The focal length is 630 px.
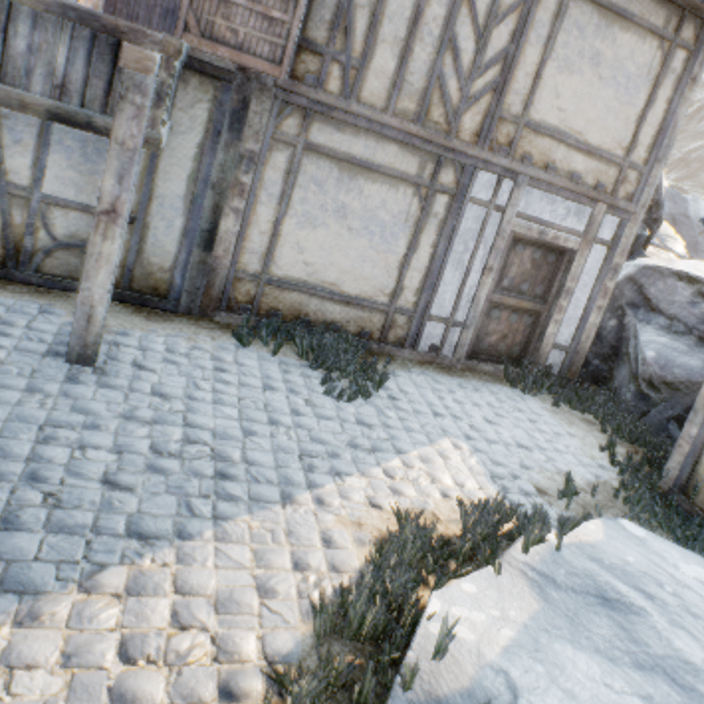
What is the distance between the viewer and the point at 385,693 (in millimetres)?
3559

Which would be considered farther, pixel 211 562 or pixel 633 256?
pixel 633 256

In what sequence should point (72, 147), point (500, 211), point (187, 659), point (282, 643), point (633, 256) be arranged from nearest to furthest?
point (187, 659)
point (282, 643)
point (72, 147)
point (500, 211)
point (633, 256)

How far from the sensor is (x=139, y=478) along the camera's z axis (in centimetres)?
503

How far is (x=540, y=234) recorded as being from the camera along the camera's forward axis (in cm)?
879

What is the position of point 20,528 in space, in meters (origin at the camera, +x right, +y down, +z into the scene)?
(-1.95, 1.04, 4.29)

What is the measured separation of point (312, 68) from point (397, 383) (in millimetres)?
3954

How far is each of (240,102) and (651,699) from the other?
688 cm

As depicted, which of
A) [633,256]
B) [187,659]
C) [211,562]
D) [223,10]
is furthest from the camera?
[633,256]

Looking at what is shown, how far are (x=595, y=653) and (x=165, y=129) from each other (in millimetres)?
5655

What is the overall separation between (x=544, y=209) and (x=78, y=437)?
21.2 feet

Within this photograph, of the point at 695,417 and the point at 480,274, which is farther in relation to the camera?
the point at 480,274

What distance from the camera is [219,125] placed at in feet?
24.5

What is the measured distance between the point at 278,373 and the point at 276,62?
3.44 m

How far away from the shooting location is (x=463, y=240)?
8637 mm

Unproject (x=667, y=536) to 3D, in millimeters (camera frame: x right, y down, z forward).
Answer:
(3285, 1908, 6284)

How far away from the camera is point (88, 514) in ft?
14.9

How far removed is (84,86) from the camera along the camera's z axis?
18.2 ft

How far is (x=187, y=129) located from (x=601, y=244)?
19.4 ft

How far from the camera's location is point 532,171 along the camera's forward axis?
8.37 m

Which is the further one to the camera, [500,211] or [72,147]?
[500,211]

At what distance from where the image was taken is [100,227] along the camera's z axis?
5922 mm

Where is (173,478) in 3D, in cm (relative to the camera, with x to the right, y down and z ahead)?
(-129, 93, 513)
